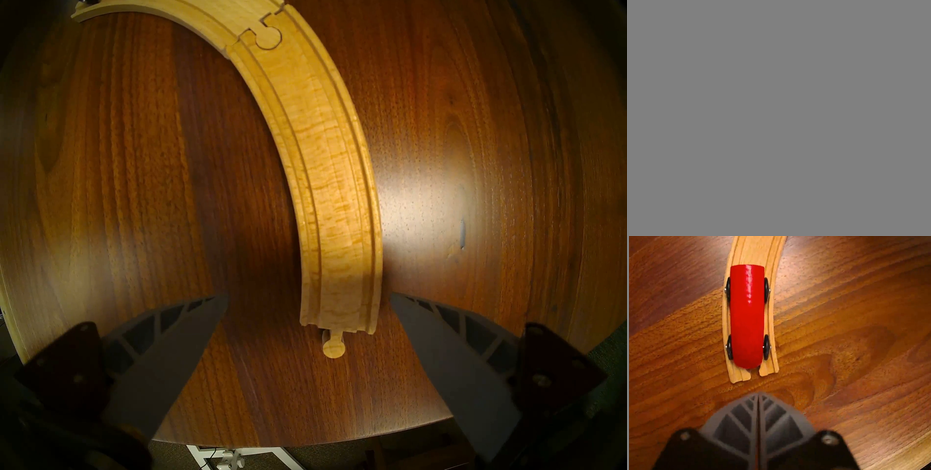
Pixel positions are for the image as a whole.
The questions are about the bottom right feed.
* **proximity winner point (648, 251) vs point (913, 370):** point (648, 251)
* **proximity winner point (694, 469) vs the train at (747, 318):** point (694, 469)
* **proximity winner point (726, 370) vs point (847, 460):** point (847, 460)
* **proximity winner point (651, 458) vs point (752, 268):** point (752, 268)
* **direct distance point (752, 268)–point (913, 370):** 7 in
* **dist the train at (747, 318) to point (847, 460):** 4 in
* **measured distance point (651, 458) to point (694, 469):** 6 in
